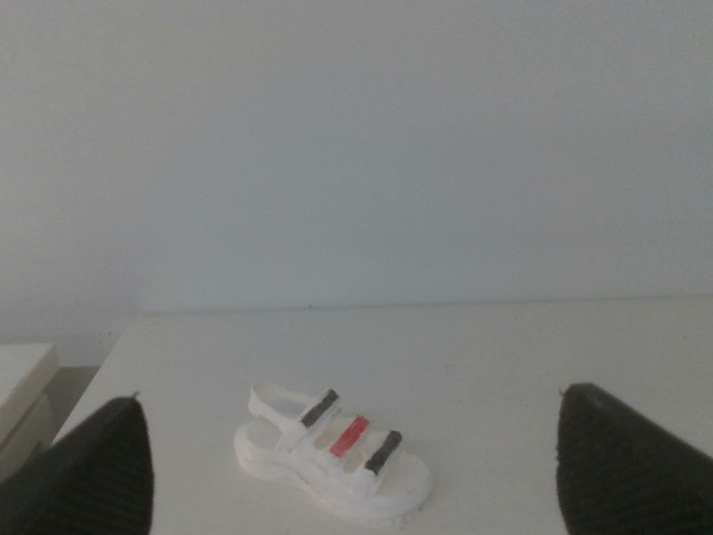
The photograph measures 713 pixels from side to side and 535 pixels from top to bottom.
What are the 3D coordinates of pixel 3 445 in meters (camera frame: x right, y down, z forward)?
(-0.265, 0.133, 0.499)

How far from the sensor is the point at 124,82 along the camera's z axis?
583 mm

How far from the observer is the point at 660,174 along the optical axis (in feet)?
2.068

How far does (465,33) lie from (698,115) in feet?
0.734

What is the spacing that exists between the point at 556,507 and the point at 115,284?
45.5 cm

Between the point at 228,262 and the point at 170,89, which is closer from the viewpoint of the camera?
the point at 170,89

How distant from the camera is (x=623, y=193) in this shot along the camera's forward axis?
636 millimetres

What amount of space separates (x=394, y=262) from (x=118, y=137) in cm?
28.0

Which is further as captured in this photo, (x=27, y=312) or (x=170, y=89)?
(x=27, y=312)

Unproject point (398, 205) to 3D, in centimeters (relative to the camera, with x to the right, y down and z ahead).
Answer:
(4.0, -5.8, 63.3)

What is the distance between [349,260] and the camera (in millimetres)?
652

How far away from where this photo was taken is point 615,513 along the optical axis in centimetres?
9.7

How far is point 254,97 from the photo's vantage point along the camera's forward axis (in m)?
0.592

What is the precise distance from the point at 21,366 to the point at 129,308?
0.125m

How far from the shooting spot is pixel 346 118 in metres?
0.601

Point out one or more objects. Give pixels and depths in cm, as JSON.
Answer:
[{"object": "shoe", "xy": [331, 452], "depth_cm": 38.4}]

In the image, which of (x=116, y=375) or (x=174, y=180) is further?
(x=174, y=180)

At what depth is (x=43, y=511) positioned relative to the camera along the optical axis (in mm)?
81
